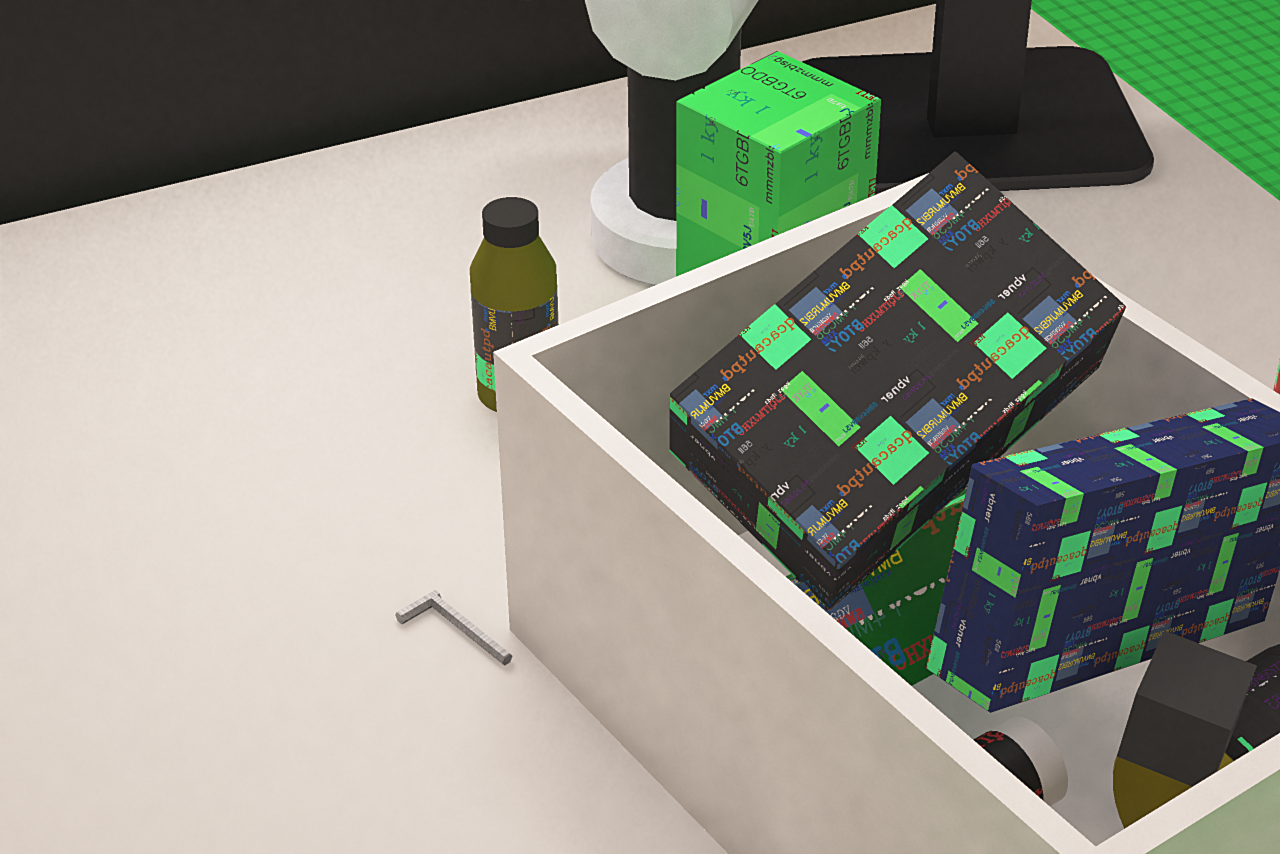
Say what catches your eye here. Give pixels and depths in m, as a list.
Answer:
- block [1185, 710]: 0.889 m
- box [1109, 552]: 0.893 m

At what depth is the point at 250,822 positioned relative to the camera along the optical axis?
1019 mm

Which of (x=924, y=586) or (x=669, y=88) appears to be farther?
(x=669, y=88)

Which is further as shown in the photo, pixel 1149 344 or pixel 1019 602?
pixel 1149 344

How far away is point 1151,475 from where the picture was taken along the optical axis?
88.9 centimetres

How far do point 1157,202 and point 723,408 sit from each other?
57.5cm

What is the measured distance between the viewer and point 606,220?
4.429ft

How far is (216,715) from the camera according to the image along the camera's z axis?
1.07 metres

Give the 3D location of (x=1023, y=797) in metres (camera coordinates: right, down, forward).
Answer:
(0.136, 0.131, 0.800)

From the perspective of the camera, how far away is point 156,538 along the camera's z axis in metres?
1.17

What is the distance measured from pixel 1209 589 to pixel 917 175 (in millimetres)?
534

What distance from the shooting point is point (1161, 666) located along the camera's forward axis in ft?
2.97

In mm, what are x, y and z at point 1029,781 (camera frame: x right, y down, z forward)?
(170, 155, 985)

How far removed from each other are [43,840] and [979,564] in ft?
1.45

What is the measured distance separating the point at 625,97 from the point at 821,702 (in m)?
0.73

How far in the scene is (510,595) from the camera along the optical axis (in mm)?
1100

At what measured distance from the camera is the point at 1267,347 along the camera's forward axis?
1300mm
